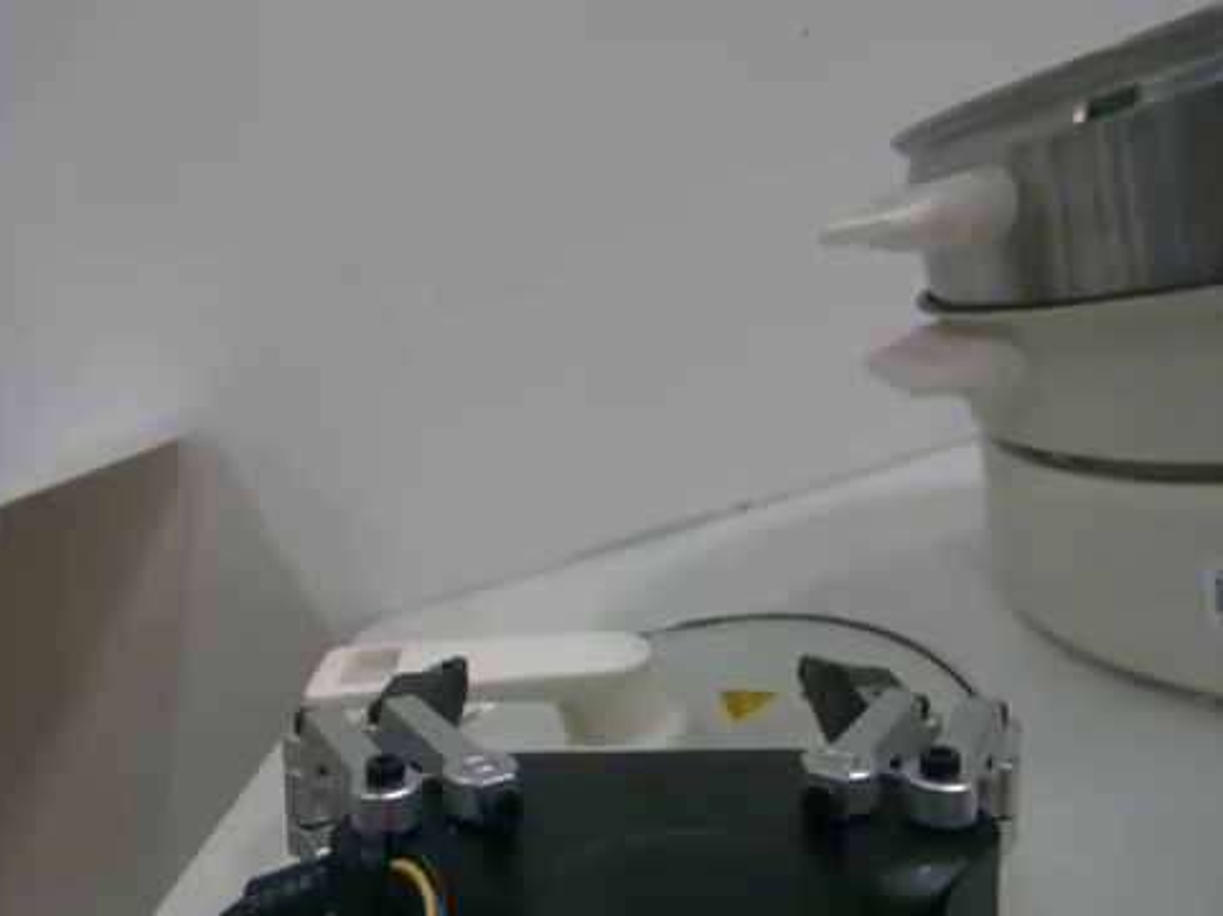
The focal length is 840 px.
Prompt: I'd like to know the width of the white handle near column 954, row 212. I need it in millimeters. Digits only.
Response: 25

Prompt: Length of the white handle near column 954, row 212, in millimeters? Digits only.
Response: 77

